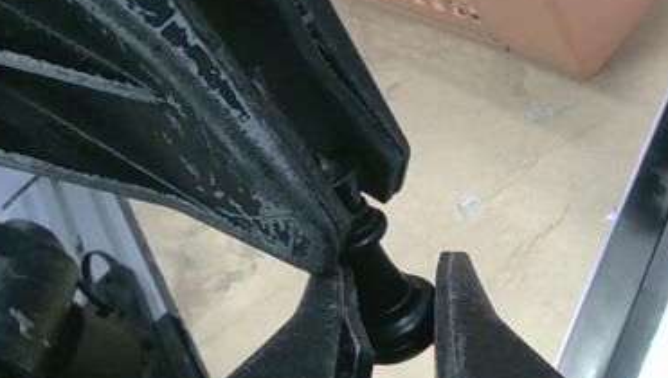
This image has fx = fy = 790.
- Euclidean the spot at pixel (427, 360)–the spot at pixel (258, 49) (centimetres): 29.4
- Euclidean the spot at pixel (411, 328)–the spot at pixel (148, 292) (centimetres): 43.1
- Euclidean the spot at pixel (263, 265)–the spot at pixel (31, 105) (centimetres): 37.3
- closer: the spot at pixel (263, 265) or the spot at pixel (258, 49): spot at pixel (258, 49)
